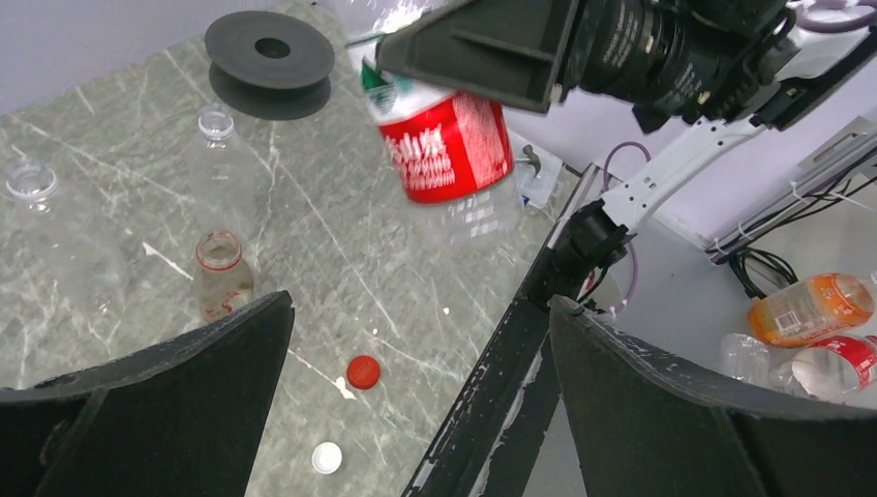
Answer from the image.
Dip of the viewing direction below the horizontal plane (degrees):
52°
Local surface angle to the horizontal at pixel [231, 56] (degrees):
1°
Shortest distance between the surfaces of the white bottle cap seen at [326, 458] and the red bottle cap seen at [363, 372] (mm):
69 millimeters
